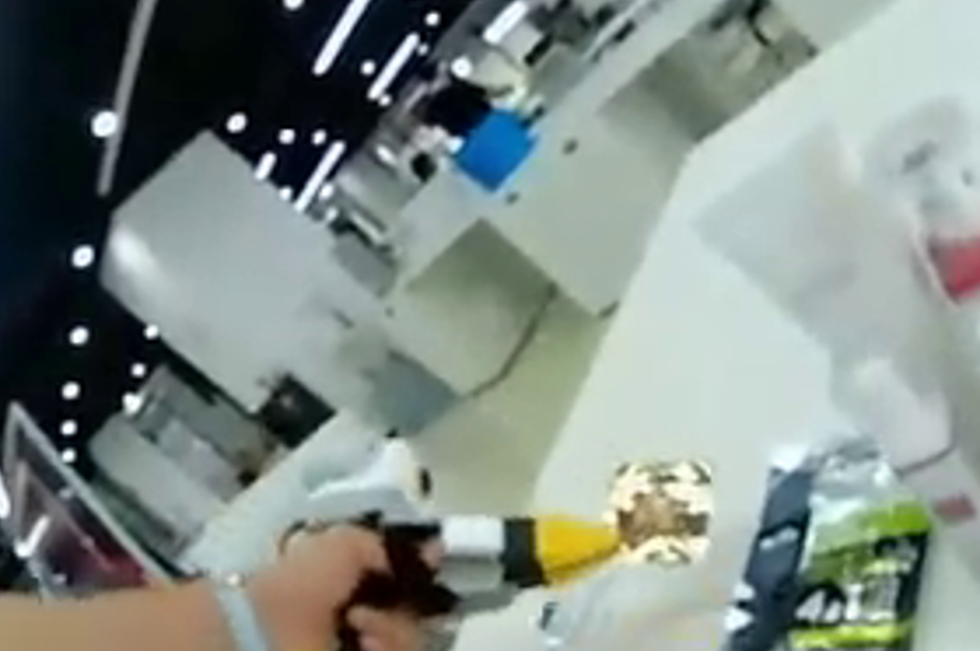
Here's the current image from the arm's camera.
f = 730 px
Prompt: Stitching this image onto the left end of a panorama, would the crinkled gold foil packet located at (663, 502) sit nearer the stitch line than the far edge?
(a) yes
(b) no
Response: a

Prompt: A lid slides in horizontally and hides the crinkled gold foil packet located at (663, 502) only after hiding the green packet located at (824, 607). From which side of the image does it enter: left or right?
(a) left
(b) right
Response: b

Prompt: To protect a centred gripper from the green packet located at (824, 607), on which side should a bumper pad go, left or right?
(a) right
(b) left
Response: a

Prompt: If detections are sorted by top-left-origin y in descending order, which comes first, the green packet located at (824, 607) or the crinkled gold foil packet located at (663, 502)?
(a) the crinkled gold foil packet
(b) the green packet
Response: b

